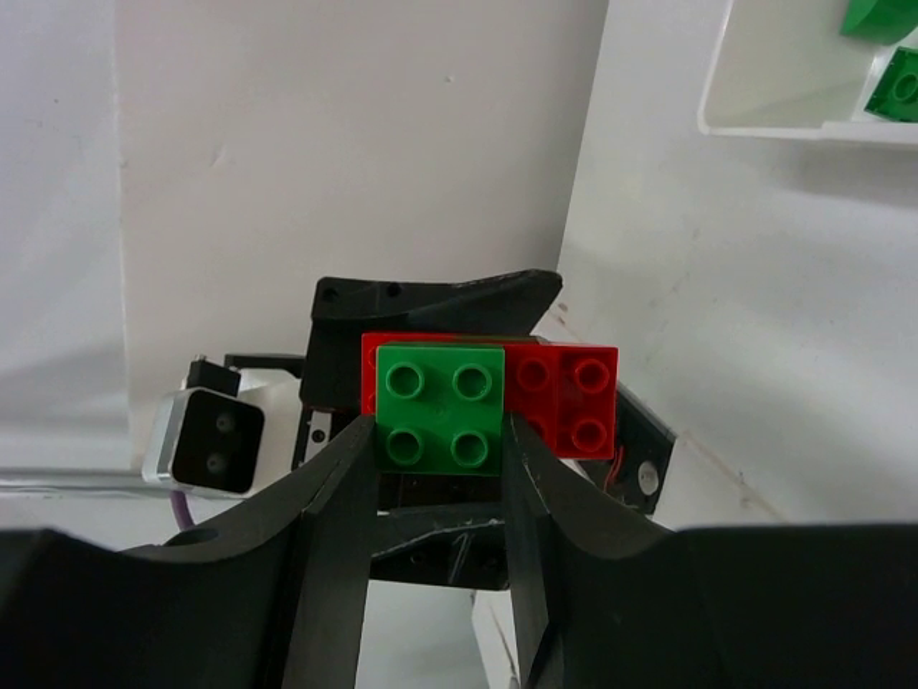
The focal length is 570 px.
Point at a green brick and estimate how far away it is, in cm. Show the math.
Position in the image: (438, 391)
Opposite edges: (438, 473), (441, 346)
Span in pixels = sqrt((441 - 438)^2 + (473 - 346)^2) = 127 px
Actual span ≈ 3.1 cm
Depth = focal length * actual span / span in pixels = 570 * 3.1 / 127 = 13.9 cm
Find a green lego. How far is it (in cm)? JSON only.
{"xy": [894, 101], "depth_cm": 28.9}
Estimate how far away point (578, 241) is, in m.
0.686
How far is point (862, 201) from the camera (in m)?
0.314
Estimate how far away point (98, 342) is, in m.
0.783
